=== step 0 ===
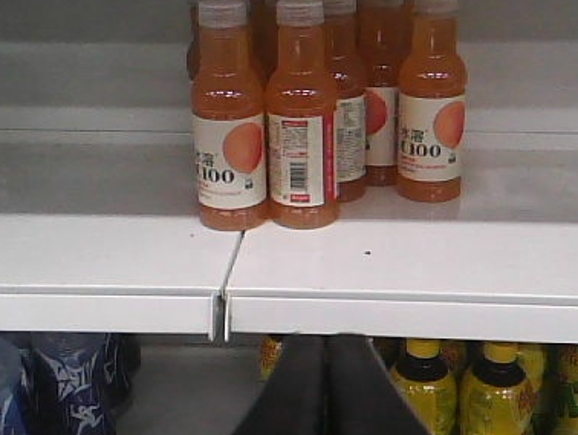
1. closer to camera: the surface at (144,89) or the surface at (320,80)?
the surface at (320,80)
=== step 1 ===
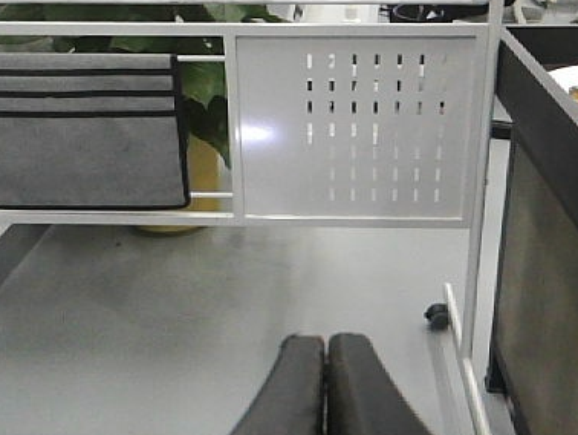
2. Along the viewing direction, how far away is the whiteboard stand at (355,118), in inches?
~53.8 in
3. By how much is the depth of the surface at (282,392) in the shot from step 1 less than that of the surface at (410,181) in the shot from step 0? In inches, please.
24.8 in
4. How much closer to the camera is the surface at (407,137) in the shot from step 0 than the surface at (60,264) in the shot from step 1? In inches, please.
56.3 in
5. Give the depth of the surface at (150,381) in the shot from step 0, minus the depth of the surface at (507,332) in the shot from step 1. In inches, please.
-24.5 in
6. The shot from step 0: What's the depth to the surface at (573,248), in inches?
~24.8 in
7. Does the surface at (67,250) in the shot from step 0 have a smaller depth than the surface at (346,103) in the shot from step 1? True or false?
true
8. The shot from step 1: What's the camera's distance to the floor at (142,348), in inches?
~69.5 in
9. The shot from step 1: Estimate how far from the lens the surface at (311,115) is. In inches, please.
~54.2 in
